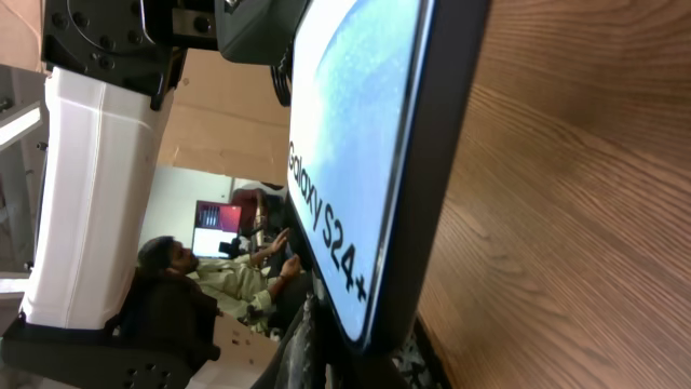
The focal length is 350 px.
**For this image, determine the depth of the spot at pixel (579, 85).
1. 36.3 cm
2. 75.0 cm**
1

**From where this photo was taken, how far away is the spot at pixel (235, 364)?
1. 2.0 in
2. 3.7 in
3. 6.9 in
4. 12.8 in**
4

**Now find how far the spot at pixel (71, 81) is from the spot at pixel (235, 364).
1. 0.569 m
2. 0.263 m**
2

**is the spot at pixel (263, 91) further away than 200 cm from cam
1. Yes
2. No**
2

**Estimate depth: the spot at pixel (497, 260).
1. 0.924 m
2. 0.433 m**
2

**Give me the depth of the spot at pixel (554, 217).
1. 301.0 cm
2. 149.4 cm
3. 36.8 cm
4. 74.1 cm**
3

